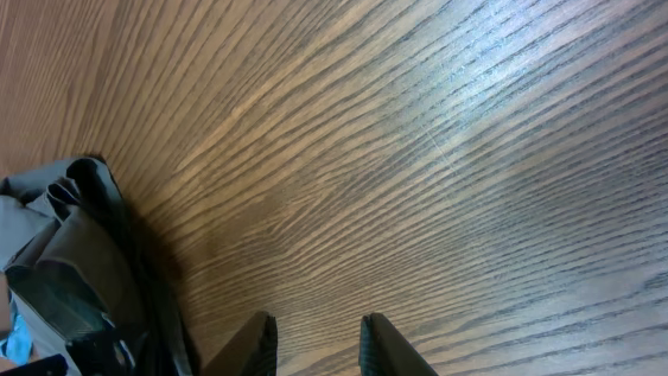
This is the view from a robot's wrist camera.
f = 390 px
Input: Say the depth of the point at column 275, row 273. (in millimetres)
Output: 264 mm
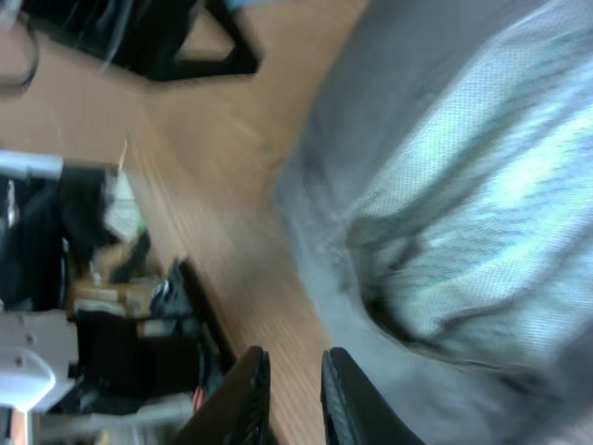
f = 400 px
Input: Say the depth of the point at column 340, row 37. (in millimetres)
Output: 368 mm
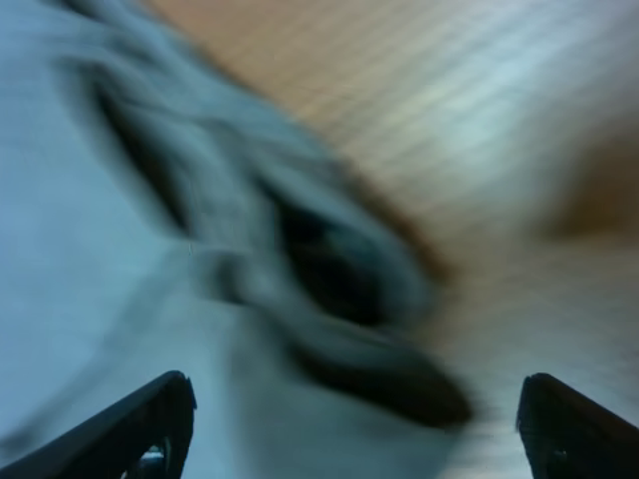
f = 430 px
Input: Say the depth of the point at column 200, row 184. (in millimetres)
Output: 179 mm
